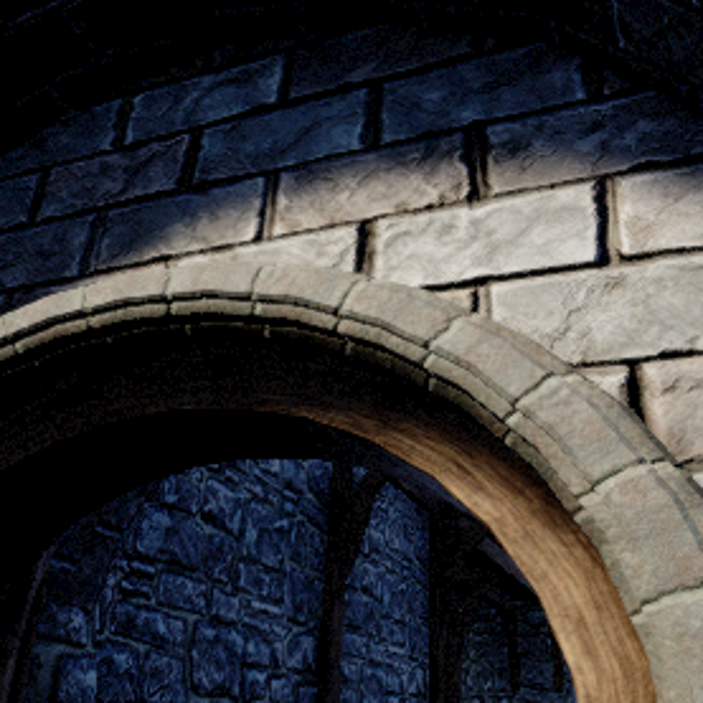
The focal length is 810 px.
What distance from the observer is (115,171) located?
2.07 meters

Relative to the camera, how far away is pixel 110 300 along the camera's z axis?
1675mm

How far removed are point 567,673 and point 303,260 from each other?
58.4ft

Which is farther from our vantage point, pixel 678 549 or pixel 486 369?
pixel 486 369

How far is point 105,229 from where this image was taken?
199 cm

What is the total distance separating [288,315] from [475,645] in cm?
1832

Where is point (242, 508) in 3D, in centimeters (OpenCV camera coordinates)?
(-85, 123, 637)

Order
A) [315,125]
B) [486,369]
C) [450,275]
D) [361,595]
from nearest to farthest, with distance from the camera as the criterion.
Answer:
1. [486,369]
2. [450,275]
3. [315,125]
4. [361,595]

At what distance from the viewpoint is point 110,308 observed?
66.2 inches

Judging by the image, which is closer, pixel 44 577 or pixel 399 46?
pixel 399 46

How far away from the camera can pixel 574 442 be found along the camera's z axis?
116 cm

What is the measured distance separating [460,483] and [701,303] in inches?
19.8

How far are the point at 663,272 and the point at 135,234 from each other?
1.19 m

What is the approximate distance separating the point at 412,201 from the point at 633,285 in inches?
19.1

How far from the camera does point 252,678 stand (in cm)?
621

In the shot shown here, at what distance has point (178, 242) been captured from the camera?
1.87m

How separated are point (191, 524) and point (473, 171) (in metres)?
4.61

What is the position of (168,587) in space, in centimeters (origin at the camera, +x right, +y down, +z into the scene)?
(-121, 157, 540)

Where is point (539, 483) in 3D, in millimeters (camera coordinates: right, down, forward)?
(317, 222, 1361)

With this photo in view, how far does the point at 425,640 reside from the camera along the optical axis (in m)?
9.88

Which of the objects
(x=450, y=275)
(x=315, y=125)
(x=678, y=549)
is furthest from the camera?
(x=315, y=125)

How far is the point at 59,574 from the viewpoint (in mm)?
3252

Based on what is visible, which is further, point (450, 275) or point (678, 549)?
point (450, 275)
